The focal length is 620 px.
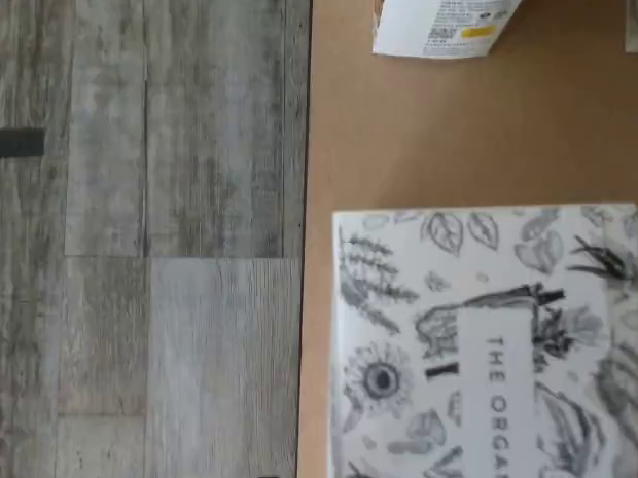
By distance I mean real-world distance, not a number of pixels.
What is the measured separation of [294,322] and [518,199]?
15.3 cm

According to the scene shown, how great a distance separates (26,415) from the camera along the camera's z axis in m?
0.38

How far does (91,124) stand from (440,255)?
32.5cm

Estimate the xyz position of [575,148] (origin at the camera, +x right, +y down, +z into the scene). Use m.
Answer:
(0.129, -0.045, 0.312)

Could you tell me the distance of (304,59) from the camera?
1.300 feet

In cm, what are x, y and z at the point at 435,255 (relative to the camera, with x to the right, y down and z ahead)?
(2.4, 0.3, 12.7)

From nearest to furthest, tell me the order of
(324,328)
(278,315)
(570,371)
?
(570,371) < (324,328) < (278,315)

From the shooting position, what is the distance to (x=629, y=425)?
0.12 meters

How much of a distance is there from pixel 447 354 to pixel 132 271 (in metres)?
0.30

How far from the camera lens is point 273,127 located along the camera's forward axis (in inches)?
15.46

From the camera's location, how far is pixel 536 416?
120mm

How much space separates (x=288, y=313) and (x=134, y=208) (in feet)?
0.38

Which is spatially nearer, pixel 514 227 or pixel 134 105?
pixel 514 227

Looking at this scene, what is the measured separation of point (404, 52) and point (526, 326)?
0.22 metres

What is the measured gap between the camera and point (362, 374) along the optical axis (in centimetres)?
12.6

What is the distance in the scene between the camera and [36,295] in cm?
38.6

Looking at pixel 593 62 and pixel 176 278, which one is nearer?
pixel 593 62

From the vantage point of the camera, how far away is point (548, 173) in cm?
31.1

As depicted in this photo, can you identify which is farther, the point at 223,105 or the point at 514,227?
the point at 223,105

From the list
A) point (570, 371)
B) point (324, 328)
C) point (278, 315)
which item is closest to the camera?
point (570, 371)

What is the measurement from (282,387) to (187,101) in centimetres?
18.8

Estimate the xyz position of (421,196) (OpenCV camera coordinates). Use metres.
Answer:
(0.052, -0.021, 0.311)

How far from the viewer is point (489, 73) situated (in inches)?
12.42
